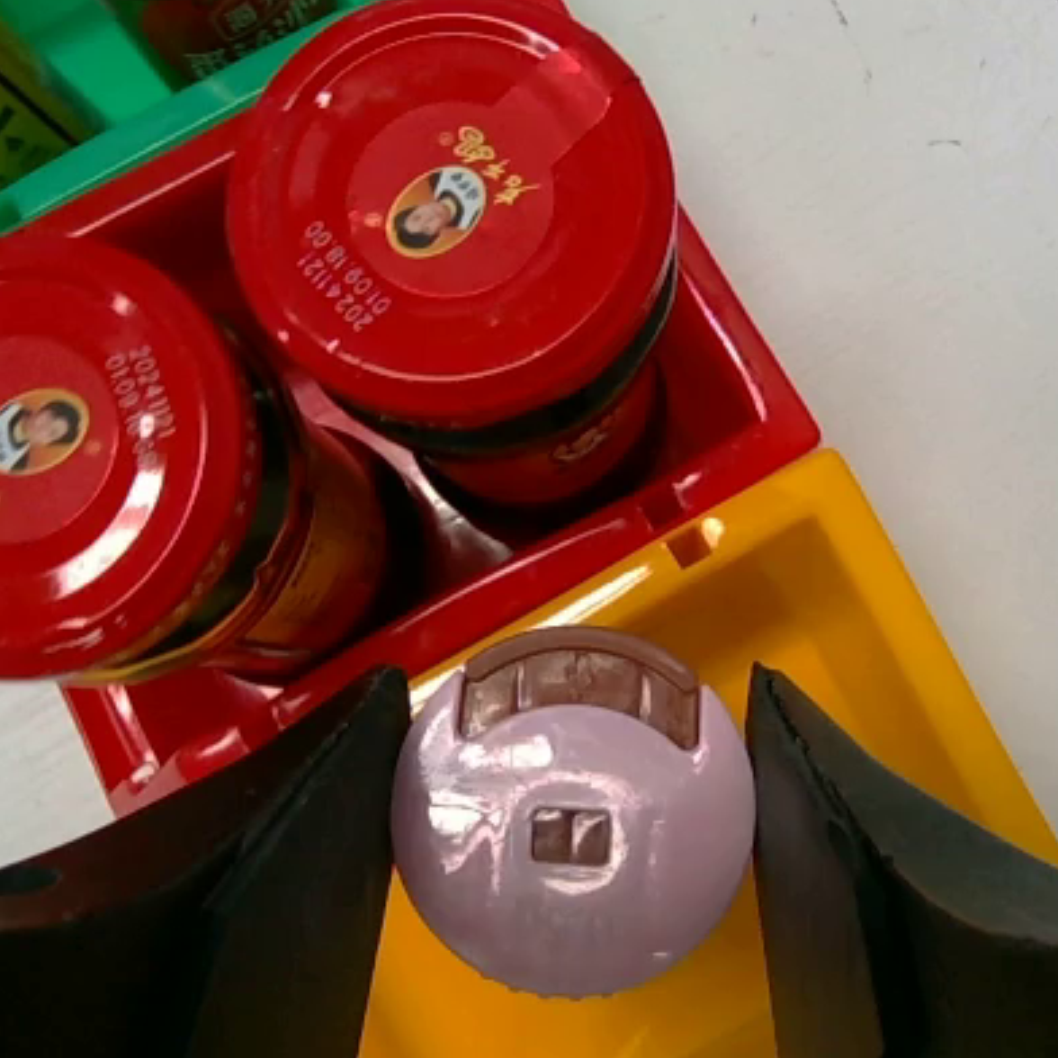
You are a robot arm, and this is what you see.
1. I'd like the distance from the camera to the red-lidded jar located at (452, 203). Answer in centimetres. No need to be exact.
15 centimetres
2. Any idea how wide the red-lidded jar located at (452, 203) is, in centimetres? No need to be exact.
7 centimetres
